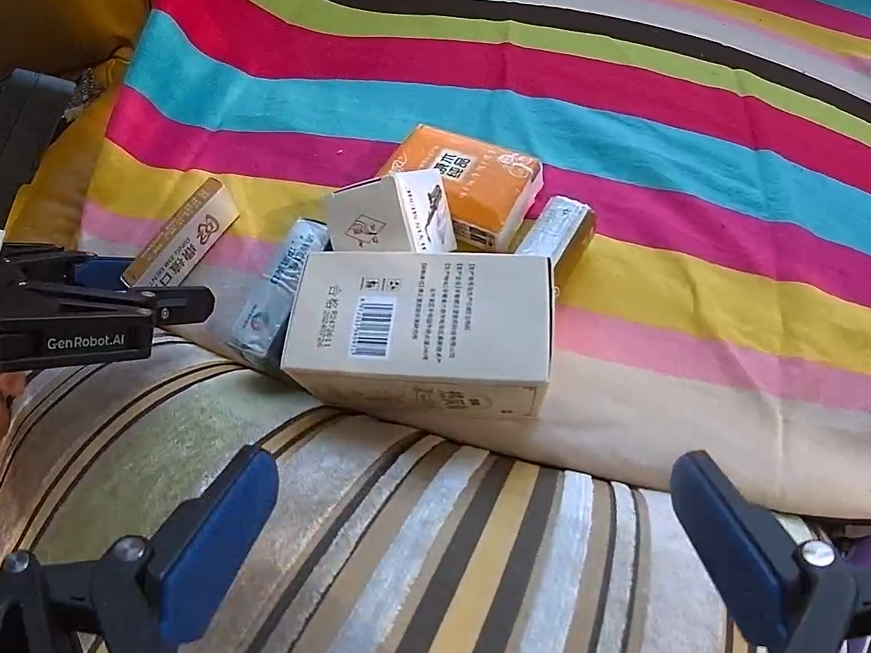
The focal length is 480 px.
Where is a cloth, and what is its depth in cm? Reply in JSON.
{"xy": [701, 102], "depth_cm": 29.1}
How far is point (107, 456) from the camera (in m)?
0.133
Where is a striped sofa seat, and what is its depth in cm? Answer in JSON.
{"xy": [392, 603], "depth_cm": 10.9}
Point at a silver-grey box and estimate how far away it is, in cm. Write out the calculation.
Pixel: (558, 225)
Edge pixels: (534, 223), (581, 254)
Size in pixels = sqrt((581 - 534)^2 + (254 - 223)^2) = 56 px
Physical size: about 2.6 cm
Distance = focal length * physical size / size in pixels = 480 * 2.6 / 56 = 22.3 cm
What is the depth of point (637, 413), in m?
0.195
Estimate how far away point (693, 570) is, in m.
0.126
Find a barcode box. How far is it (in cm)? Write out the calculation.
Pixel: (427, 326)
Edge pixels: (287, 328), (553, 337)
Size in pixels = sqrt((553 - 287)^2 + (337 - 328)^2) = 266 px
Physical size: about 9.5 cm
Distance = focal length * physical size / size in pixels = 480 * 9.5 / 266 = 17.1 cm
